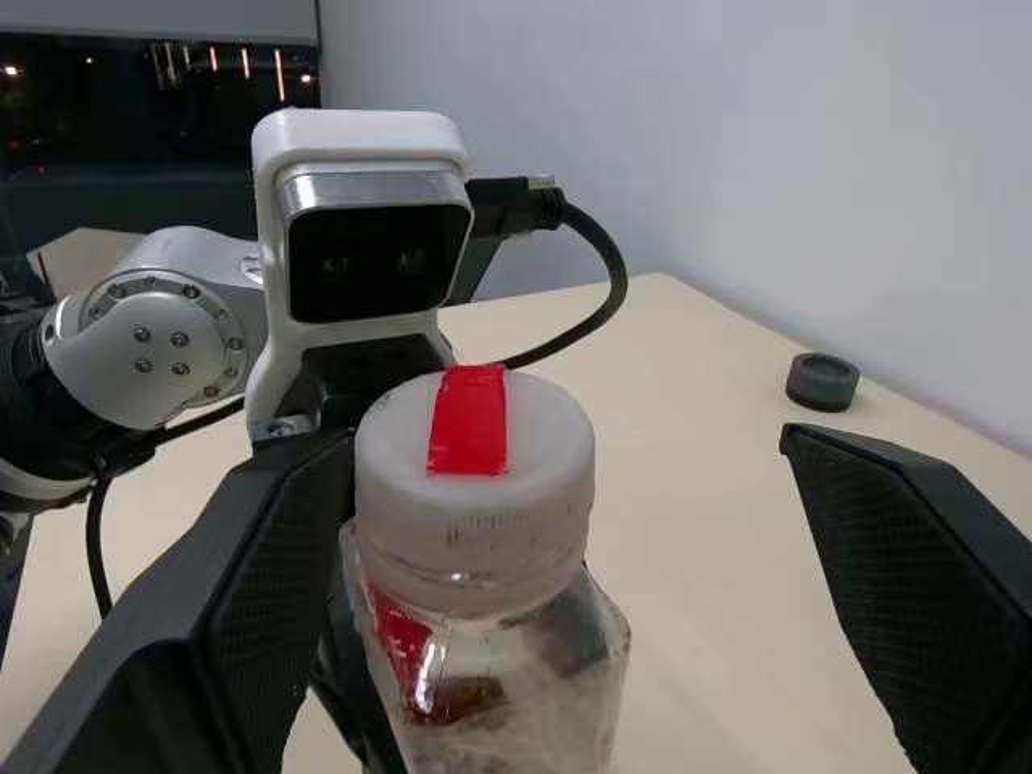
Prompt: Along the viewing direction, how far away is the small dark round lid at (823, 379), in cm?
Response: 59.1 centimetres or so.

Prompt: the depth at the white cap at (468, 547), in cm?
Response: Its depth is about 9.5 centimetres.

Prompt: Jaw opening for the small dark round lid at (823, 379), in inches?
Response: My estimate is 2.4 inches.

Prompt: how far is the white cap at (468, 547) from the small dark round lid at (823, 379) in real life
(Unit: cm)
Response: roughly 58.3 centimetres

